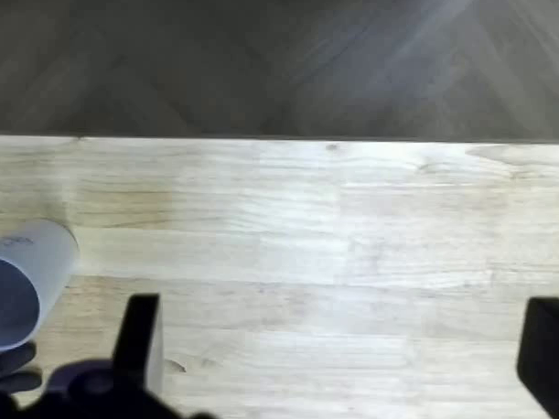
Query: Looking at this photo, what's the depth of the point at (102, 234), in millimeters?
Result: 634 millimeters
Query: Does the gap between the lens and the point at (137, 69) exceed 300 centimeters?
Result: nope
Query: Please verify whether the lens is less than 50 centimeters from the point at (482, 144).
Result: nope
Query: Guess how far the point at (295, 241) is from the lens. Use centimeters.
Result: 63.4 centimeters
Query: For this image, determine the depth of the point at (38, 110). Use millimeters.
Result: 1287 millimeters
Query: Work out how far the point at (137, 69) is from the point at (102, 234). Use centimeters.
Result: 70.4 centimeters
